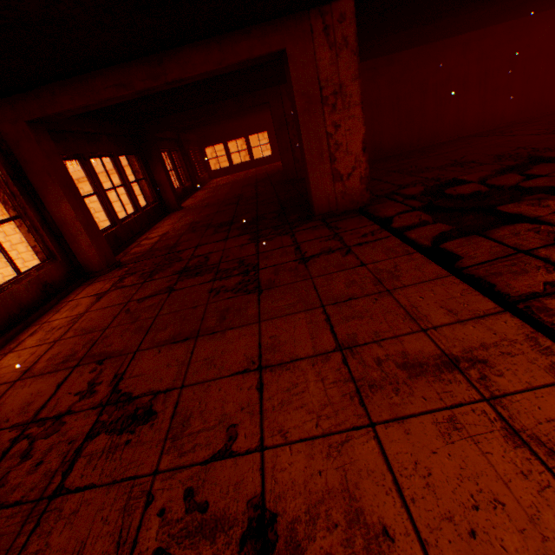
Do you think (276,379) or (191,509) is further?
(276,379)

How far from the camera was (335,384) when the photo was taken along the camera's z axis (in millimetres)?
1623

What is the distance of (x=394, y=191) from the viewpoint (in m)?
5.09

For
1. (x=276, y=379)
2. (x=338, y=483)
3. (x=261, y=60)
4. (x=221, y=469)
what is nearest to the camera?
(x=338, y=483)

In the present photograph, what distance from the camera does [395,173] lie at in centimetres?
638

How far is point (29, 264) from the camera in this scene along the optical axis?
4028cm

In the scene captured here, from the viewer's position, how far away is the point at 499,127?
28.9 feet

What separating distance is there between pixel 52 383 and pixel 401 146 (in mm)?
10222

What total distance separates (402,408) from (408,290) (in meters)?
1.13

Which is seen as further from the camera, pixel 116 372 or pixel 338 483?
pixel 116 372

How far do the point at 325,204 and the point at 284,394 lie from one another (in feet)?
11.7

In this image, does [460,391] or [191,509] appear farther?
[460,391]

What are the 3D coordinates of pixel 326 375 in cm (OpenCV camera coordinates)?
(30, 60, 169)

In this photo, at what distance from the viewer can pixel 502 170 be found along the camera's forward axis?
4.74 m

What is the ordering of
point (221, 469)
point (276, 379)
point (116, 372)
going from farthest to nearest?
point (116, 372)
point (276, 379)
point (221, 469)

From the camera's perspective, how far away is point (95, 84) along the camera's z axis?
3.68m

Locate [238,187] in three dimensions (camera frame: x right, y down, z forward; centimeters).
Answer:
(-155, -360, 1112)

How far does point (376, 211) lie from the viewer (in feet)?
13.8

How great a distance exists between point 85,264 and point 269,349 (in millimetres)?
4258

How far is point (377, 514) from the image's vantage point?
1.05 metres

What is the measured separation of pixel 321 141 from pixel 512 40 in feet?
28.1

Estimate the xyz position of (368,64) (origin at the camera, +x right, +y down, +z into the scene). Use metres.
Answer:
(2.59, -6.09, 7.94)

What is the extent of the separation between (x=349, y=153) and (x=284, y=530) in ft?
14.5
